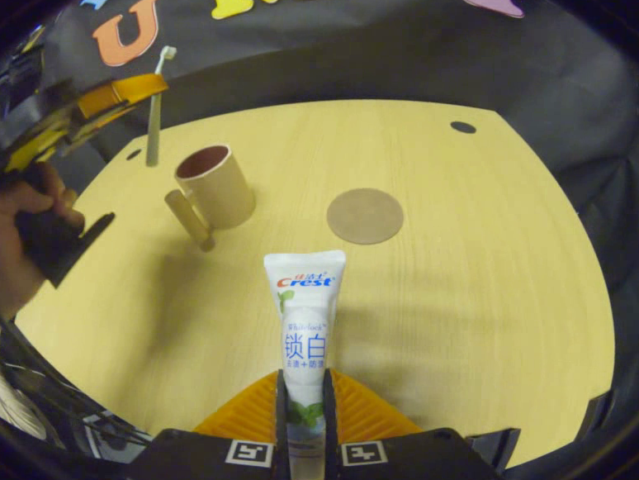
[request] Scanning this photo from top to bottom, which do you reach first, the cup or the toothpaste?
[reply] the cup
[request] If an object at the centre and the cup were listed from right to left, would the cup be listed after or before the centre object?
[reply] after
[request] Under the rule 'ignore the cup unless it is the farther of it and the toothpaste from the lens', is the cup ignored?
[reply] no
